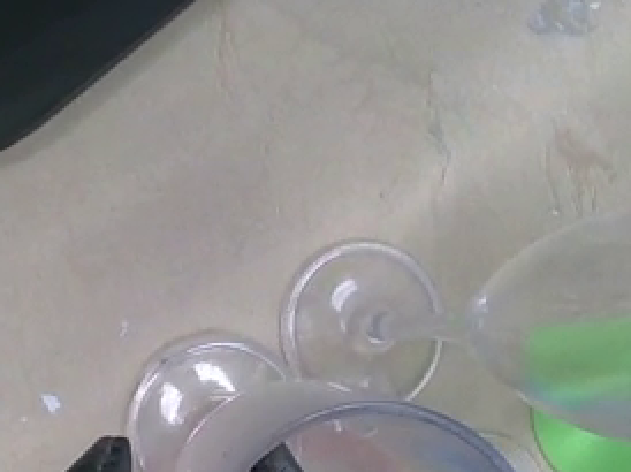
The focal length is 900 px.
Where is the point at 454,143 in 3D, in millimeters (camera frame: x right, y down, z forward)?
(57, -38, 382)

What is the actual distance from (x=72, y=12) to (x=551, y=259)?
0.19m

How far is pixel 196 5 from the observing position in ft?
1.15

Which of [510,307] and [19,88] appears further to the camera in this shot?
[19,88]

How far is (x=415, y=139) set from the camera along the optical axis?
0.38 m

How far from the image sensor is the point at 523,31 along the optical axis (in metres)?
0.40

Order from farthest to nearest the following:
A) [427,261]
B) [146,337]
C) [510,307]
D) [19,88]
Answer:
1. [427,261]
2. [146,337]
3. [19,88]
4. [510,307]

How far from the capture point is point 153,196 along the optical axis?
33.5cm

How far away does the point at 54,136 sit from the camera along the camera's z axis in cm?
32.4

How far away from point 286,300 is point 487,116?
119mm

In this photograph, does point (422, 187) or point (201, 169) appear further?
point (422, 187)

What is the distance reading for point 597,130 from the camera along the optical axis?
408mm

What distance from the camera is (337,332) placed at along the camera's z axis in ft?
1.17

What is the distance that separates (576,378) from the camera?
7.71 inches

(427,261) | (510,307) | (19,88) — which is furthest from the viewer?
(427,261)

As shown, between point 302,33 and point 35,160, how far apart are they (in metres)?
0.12

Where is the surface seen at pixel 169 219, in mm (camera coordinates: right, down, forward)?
(-55, -6, 336)

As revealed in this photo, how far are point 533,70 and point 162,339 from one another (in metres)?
0.20

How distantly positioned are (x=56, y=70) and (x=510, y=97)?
19.1cm

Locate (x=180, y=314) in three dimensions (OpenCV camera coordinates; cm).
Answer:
(-5.1, 3.0, 33.4)

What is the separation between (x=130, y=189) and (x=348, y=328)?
101 mm

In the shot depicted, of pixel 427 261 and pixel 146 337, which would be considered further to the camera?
pixel 427 261

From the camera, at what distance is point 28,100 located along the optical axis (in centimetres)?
30.7
